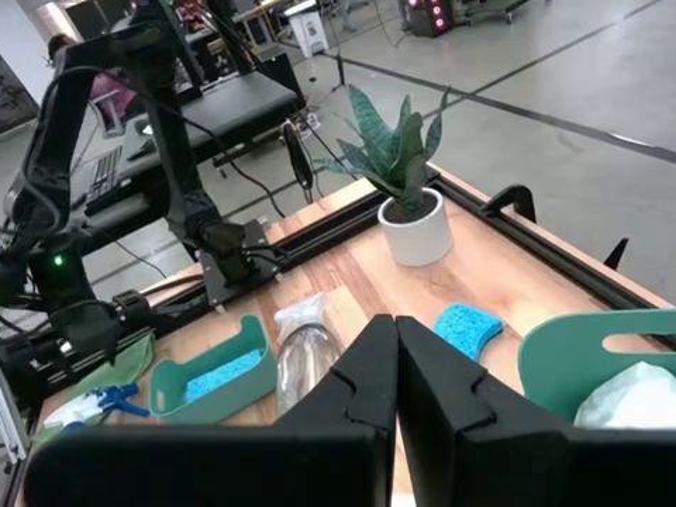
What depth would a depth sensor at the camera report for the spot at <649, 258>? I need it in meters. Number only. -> 1.65
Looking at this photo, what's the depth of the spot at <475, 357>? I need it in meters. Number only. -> 0.49
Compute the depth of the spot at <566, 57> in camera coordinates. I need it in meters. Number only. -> 3.33
